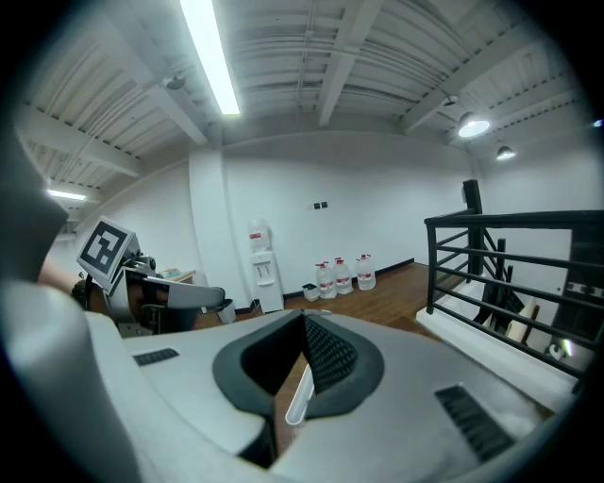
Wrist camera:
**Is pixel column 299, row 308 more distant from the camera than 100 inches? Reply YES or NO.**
NO

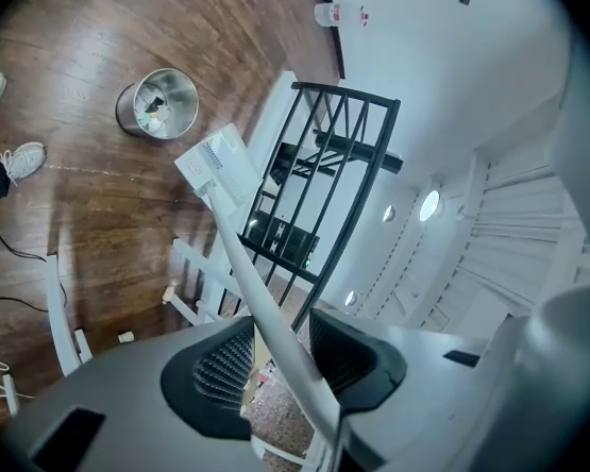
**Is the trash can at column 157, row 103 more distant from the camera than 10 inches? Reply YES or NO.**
YES

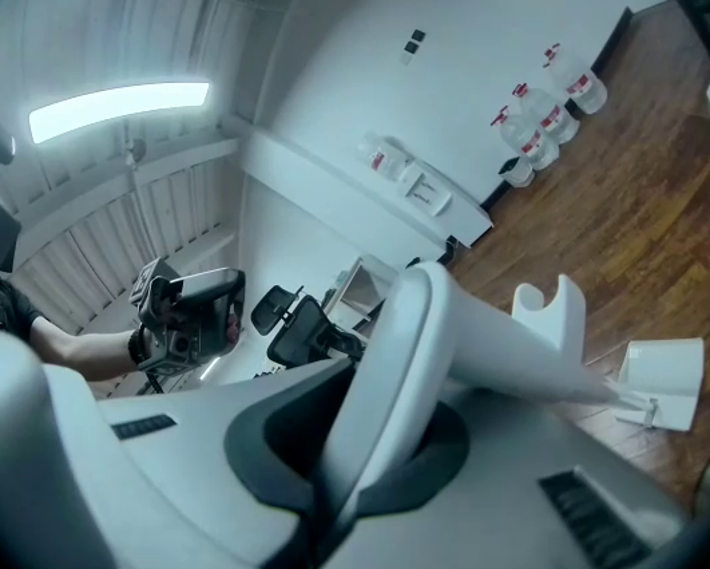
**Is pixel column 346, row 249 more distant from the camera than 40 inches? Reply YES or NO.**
YES

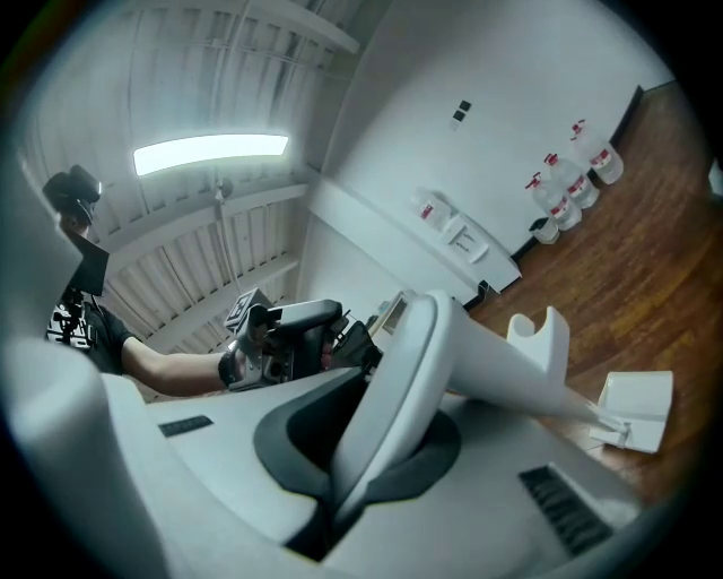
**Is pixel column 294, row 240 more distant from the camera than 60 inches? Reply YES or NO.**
YES

